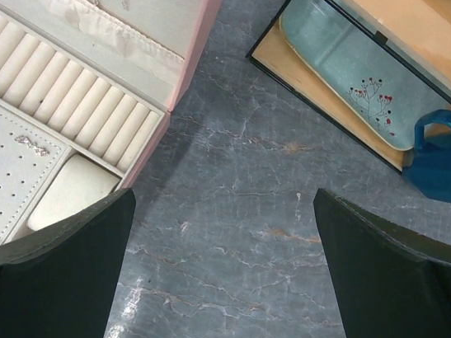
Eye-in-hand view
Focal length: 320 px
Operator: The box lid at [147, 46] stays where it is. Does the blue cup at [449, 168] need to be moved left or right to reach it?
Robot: left
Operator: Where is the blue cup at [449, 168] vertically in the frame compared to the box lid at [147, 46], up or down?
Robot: down
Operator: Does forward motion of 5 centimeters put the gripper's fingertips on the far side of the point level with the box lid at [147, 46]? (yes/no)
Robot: no
